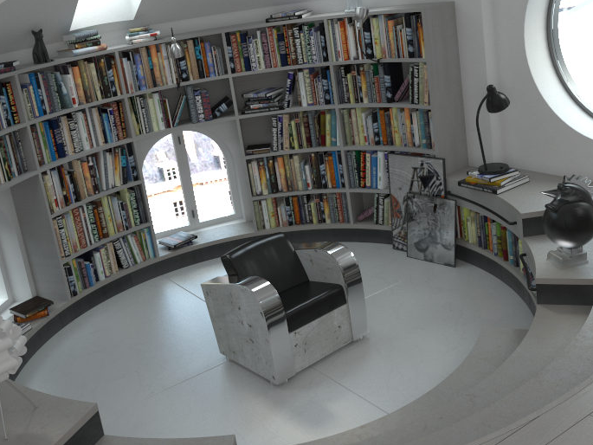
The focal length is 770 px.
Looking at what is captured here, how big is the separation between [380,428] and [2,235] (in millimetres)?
3652

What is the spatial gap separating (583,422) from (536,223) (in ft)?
7.77

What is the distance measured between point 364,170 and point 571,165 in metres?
1.79

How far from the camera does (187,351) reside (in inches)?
218

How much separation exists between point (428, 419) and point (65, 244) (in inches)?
140

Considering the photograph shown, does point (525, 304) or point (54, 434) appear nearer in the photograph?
point (54, 434)

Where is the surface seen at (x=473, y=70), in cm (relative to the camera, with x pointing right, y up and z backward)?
(140, 121, -602)

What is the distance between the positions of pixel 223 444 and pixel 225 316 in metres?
1.64

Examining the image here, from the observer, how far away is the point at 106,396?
512 cm

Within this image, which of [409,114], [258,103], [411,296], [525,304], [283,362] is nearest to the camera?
[283,362]

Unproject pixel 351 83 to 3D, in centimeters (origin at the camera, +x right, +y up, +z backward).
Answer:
(48, 120, -653)

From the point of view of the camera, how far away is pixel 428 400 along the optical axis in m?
4.25

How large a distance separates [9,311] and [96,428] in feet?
8.77

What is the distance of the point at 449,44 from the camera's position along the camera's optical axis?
6007 mm

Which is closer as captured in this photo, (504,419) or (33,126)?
(504,419)

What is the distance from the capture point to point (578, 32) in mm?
23924

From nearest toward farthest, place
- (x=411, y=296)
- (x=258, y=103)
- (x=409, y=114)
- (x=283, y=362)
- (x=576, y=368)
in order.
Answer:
(x=576, y=368) < (x=283, y=362) < (x=411, y=296) < (x=409, y=114) < (x=258, y=103)

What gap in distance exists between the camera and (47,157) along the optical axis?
238 inches

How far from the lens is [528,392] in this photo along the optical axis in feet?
11.8

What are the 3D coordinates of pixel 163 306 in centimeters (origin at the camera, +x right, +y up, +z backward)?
(-109, -68, -633)

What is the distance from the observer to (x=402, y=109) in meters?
6.43

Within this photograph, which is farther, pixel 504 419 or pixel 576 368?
pixel 576 368

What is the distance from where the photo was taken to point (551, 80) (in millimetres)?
5814
